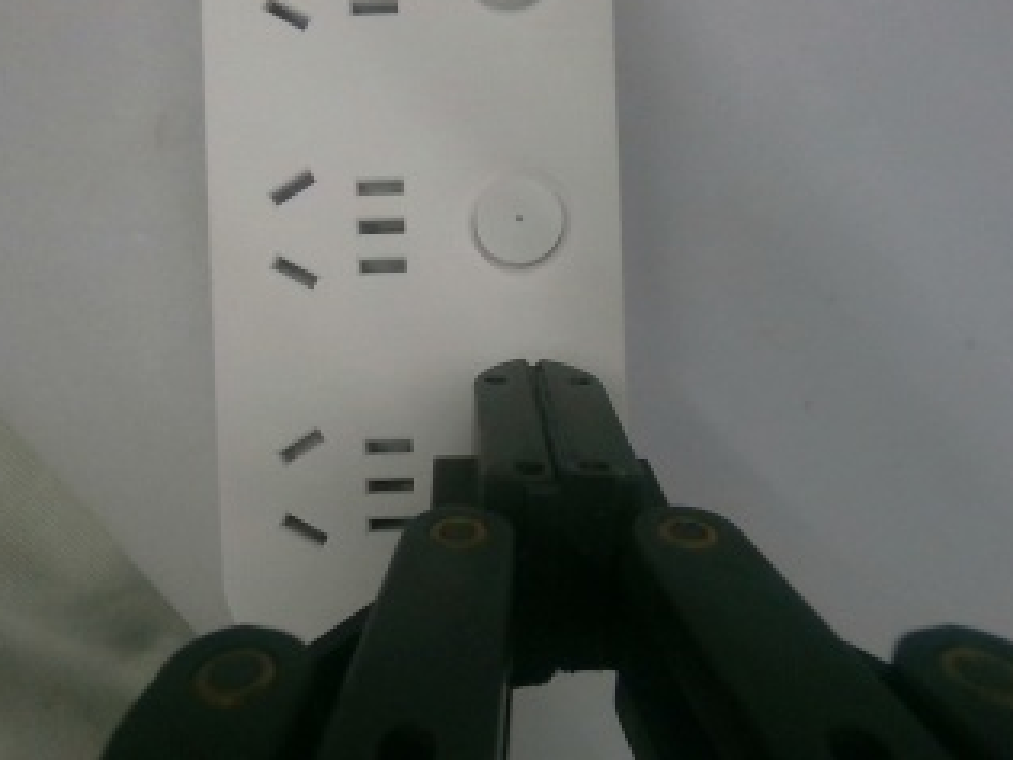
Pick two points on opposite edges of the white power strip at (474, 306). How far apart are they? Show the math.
Real size ≈ 6.6 cm
Endpoints: (217, 315), (621, 301)
Apparent size = √((621 − 217)² + (315 − 301)²) = 404 px
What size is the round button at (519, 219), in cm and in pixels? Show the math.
Real size ≈ 1.4 cm
Endpoints: (519, 177), (519, 264)
Apparent size = 264 − 177 = 87 px
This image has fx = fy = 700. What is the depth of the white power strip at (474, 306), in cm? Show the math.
Distance from the camera = focal length × real size / apparent size = 700 × 6.6 / 404 = 11.4 cm
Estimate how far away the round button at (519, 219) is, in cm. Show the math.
Distance from the camera = focal length × real size / apparent size = 700 × 1.4 / 87 = 11.3 cm
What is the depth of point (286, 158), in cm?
11.3
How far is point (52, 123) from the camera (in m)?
0.144
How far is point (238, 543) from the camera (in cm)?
11.5
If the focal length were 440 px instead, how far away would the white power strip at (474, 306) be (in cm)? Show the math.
Distance from the camera = focal length × real size / apparent size = 440 × 6.6 / 404 = 7.2 cm
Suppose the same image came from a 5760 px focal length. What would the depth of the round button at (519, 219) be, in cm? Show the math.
Distance from the camera = focal length × real size / apparent size = 5760 × 1.4 / 87 = 92.7 cm
